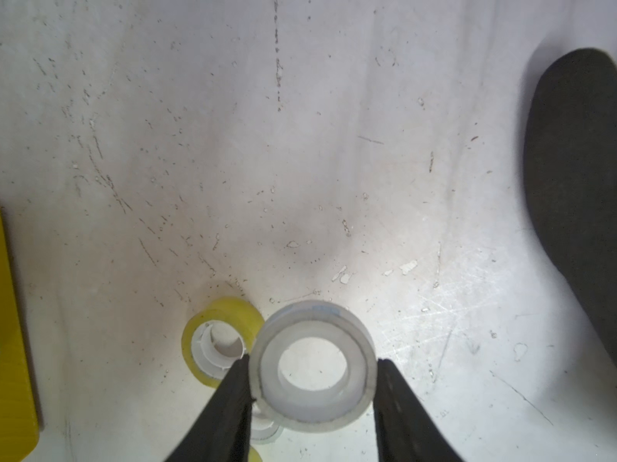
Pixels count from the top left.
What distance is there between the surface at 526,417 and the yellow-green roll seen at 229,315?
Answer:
Around 0.177 meters, point to point.
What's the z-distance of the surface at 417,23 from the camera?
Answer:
It's roughly 0.126 meters from the lens.
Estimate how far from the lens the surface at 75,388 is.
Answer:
0.208 meters.
